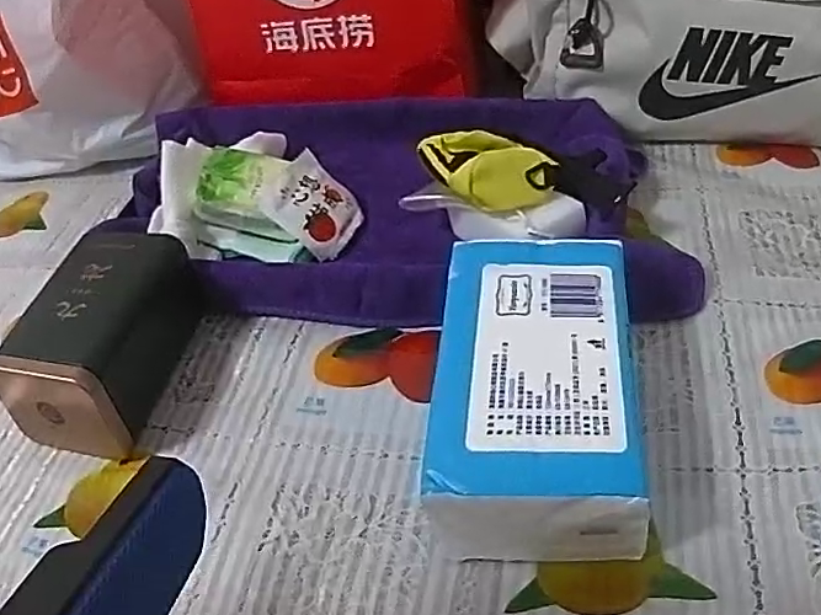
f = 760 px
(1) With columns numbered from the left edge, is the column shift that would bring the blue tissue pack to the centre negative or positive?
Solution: negative
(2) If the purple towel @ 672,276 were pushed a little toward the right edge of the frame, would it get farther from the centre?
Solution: yes
